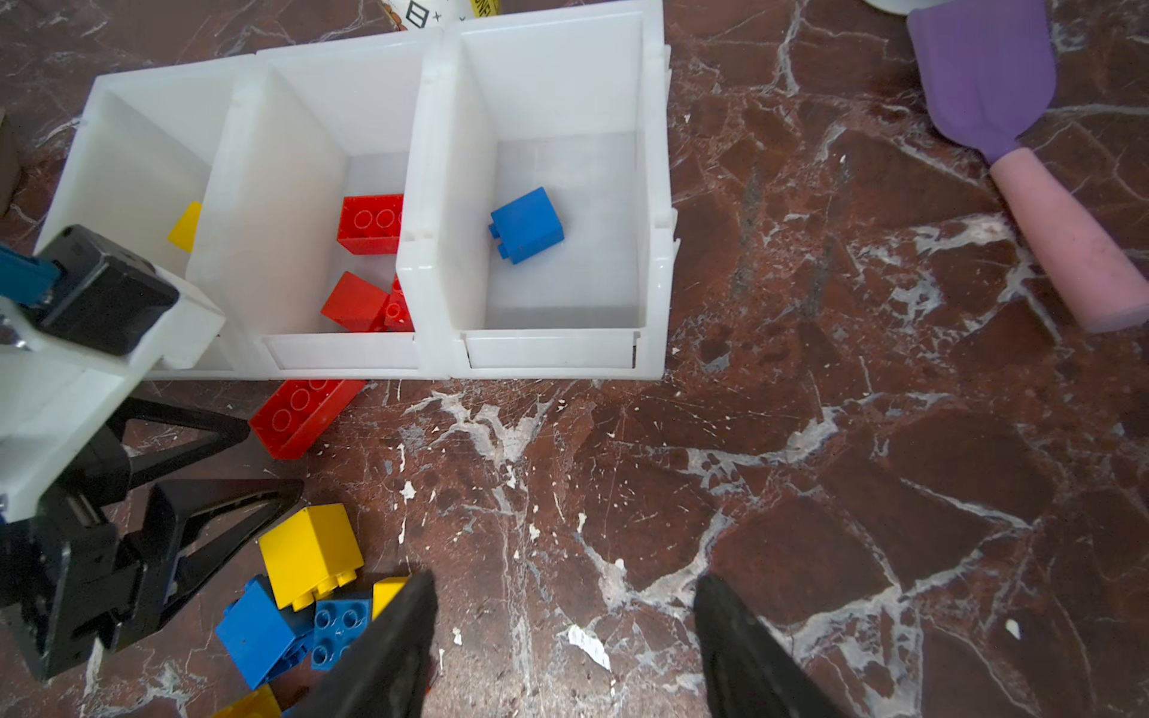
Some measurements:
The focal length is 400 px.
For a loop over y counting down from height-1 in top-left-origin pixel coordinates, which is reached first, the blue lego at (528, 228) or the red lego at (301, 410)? The red lego.
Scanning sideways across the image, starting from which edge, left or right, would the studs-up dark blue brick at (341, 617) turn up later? Right.
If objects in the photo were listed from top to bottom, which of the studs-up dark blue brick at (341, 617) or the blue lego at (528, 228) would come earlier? The blue lego.
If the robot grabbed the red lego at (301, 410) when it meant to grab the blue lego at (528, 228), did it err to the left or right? Left.
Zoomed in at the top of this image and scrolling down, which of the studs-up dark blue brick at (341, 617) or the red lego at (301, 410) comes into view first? The red lego.
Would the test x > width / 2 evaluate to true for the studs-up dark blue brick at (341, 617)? No.
